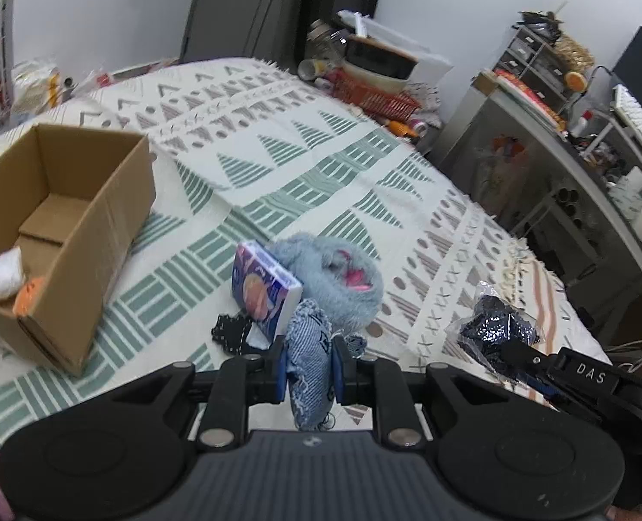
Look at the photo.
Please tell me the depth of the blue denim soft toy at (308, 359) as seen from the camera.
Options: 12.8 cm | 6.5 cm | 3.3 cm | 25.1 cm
12.8 cm

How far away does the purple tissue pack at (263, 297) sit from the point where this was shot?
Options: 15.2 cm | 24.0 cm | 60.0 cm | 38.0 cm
24.0 cm

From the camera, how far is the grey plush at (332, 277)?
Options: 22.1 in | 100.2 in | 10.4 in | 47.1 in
10.4 in

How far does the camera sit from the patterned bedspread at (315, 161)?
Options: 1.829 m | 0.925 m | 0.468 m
0.468 m

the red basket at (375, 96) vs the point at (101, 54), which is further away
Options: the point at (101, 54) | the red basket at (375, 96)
the point at (101, 54)

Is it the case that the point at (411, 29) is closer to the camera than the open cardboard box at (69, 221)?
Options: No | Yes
No

